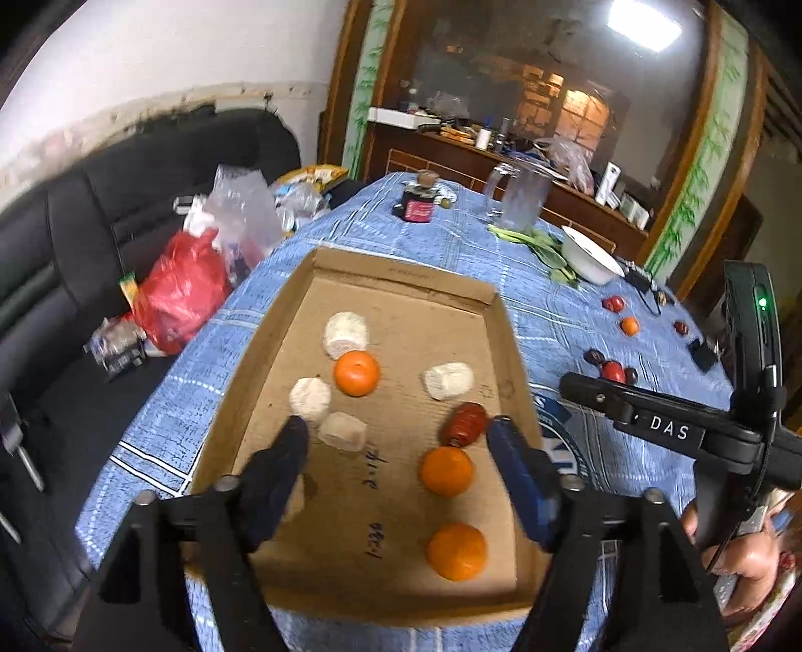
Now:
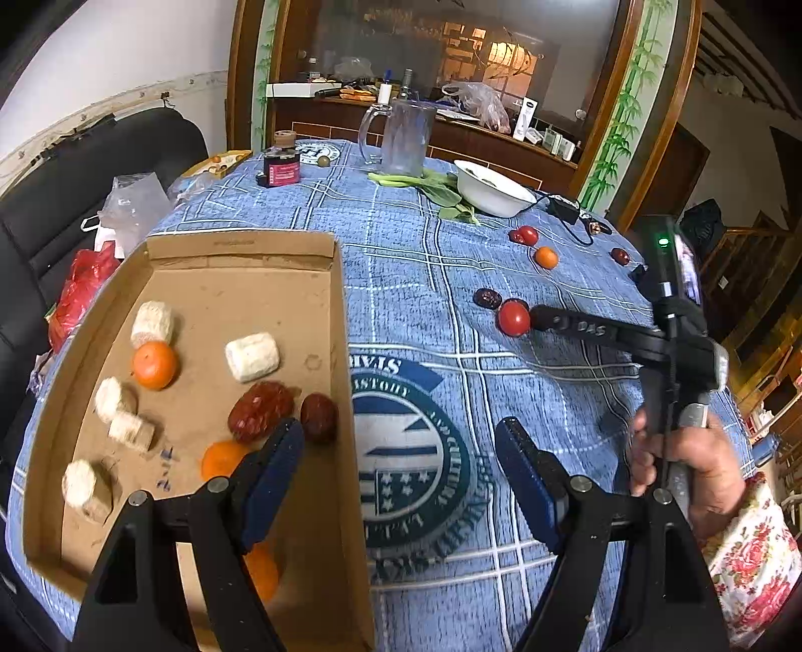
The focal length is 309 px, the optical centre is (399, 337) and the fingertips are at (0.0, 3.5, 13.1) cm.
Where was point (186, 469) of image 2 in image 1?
[396, 470]
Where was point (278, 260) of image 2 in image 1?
[443, 297]
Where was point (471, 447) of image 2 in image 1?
[590, 466]
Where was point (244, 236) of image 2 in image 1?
[419, 270]
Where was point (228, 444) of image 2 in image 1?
[452, 450]
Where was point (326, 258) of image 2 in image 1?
[484, 304]
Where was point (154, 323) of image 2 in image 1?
[358, 334]
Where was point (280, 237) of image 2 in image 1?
[454, 279]
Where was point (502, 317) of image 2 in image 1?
[606, 374]
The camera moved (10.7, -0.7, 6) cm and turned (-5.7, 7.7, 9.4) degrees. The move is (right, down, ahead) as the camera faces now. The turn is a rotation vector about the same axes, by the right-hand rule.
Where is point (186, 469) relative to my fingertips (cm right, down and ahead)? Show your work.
In image 1: (396, 470)
Lens distortion: too large to triangulate
Depth ≈ 13.9 cm
Right of the camera ≈ -12.7 cm
Down from the camera ≈ 7.9 cm
Offset = (right, down, depth) − fingertips = (-12.7, 7.9, 13.9) − (0.0, 3.5, 13.1) = (-12.7, 4.4, 0.8) cm
Would the fingertips close on that exact spot? no
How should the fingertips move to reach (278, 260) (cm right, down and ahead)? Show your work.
In image 1: (443, 297)
Lens distortion: too large to triangulate
Depth ≈ 27.0 cm
Right of the camera ≈ -11.5 cm
Down from the camera ≈ -7.3 cm
Offset = (right, down, depth) − fingertips = (-11.5, -7.3, 27.0) − (0.0, 3.5, 13.1) = (-11.5, -10.8, 13.9) cm
Would the fingertips close on that exact spot? no
